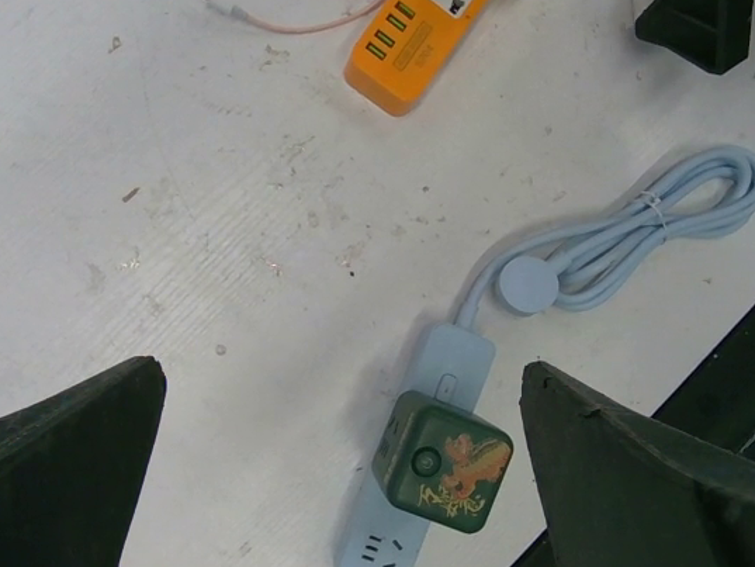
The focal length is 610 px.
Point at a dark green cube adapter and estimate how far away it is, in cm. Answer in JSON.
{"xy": [440, 462], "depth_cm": 31.0}
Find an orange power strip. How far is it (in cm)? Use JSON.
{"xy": [419, 26], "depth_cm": 36.4}
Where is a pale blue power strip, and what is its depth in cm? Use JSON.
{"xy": [453, 358], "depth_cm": 37.2}
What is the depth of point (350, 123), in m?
0.39
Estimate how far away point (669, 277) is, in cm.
42.1
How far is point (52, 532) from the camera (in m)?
0.10
